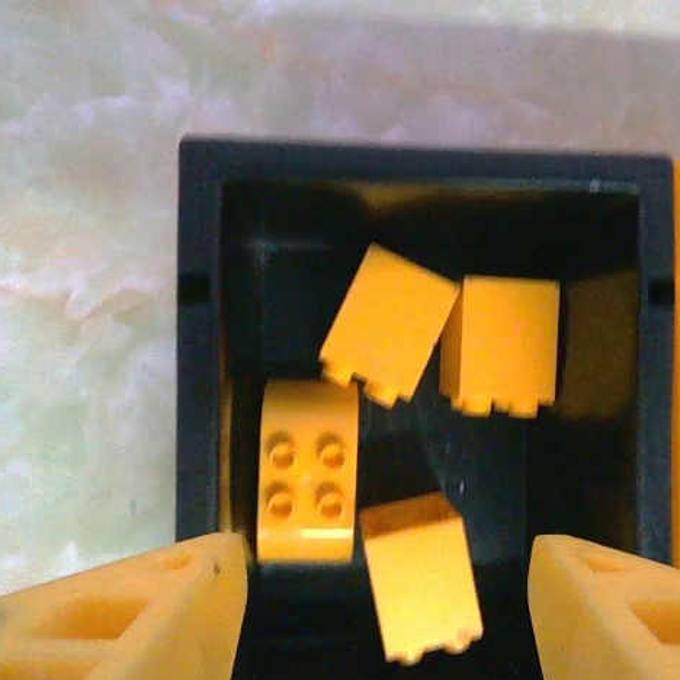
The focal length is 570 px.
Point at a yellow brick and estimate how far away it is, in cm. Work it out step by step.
Position in the image: (417, 581)
Edges: (407, 500), (435, 650)
Size in the image = √((435 - 407)² + (650 - 500)²) = 153 px
Physical size ≈ 4.7 cm
Depth = focal length · physical size / size in the image = 570 · 4.7 / 153 = 17.5 cm
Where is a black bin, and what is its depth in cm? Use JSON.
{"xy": [198, 334], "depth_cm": 12.9}
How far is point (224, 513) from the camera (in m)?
0.137
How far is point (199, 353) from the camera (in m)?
0.129
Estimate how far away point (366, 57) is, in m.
0.211
